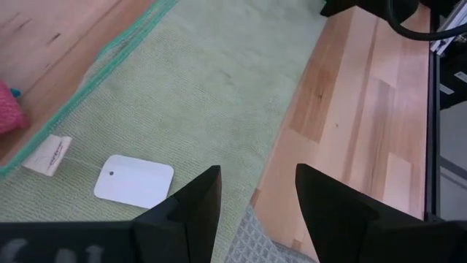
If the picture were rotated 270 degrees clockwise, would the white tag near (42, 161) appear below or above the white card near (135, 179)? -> Below.
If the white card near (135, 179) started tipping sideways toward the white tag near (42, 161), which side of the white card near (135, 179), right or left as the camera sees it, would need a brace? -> Left.
